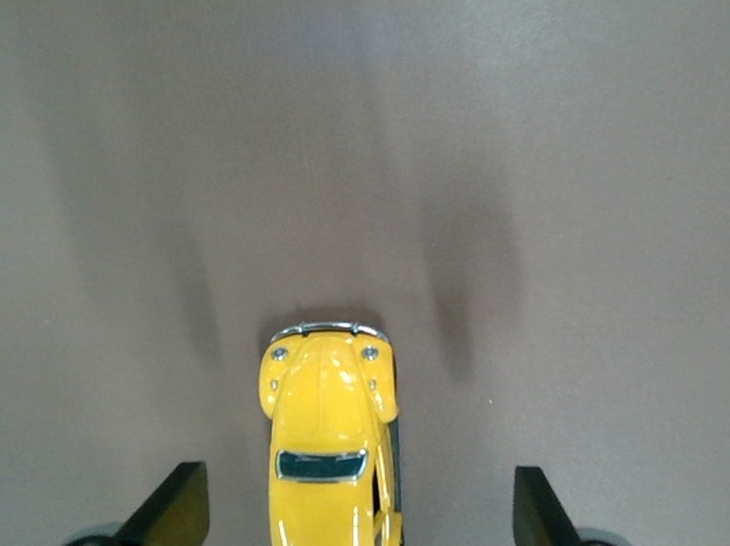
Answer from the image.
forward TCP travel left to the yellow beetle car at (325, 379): 0.007 m
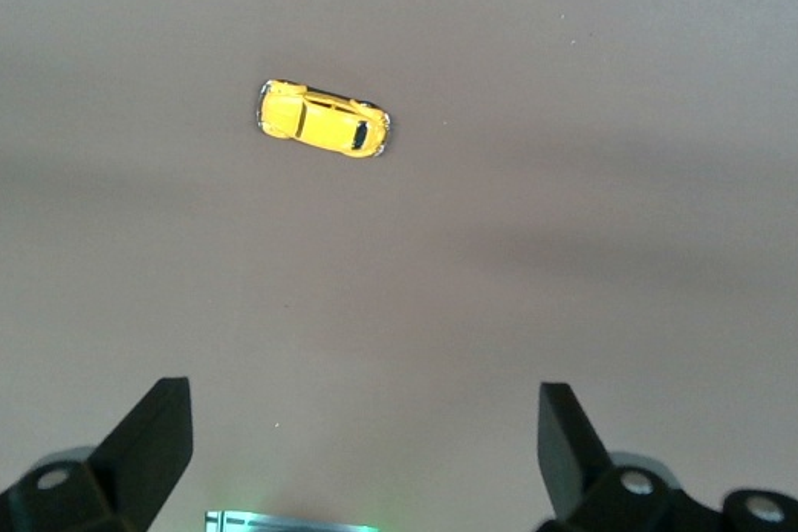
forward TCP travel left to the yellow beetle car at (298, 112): 0.332 m
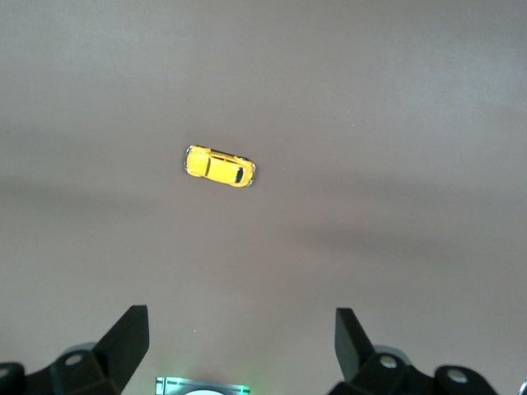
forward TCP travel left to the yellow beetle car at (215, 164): 0.329 m
